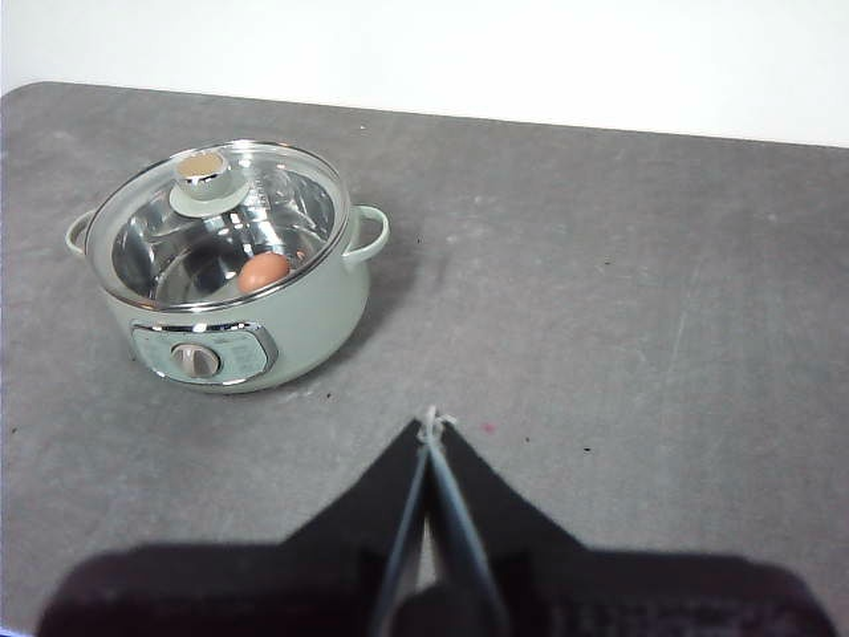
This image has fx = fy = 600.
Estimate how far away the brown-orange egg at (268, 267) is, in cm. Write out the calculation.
Real size ~ 5.0 cm
Opposite edges: (238, 281), (285, 260)
Size in the image = sqrt((285 - 238)**2 + (281 - 260)**2) = 51 px
Depth = focal length * real size / size in the image = 600 * 5.0 / 51 = 58.8 cm
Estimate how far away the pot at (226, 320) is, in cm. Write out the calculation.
Real size ~ 23.0 cm
Opposite edges: (126, 335), (348, 192)
Size in the image = sqrt((348 - 126)**2 + (335 - 192)**2) = 264 px
Depth = focal length * real size / size in the image = 600 * 23.0 / 264 = 52.3 cm
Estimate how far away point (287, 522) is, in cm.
49.5
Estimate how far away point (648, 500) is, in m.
0.489
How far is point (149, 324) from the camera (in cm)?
49.0
